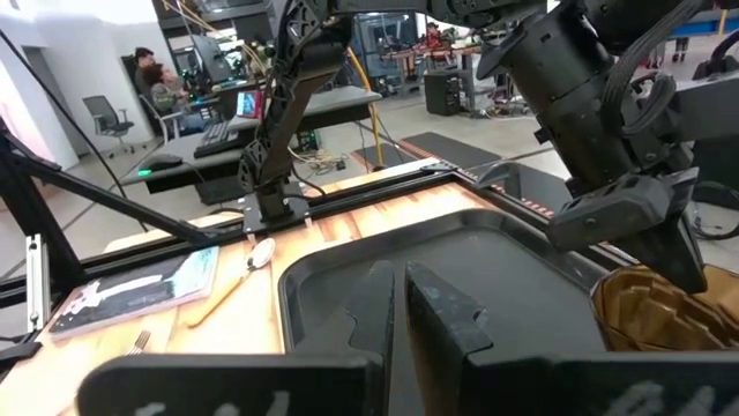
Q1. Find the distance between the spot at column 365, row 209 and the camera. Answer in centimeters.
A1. 72.3 centimeters, roughly.

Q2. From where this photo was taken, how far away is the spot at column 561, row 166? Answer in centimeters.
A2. Approximately 273.4 centimeters.

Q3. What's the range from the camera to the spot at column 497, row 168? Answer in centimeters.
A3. The camera is 68.6 centimeters from the spot at column 497, row 168.

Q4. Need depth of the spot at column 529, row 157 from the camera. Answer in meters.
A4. It's 3.014 meters away.

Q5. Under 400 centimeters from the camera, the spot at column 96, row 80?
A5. No

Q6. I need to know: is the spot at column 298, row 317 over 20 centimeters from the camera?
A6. Yes

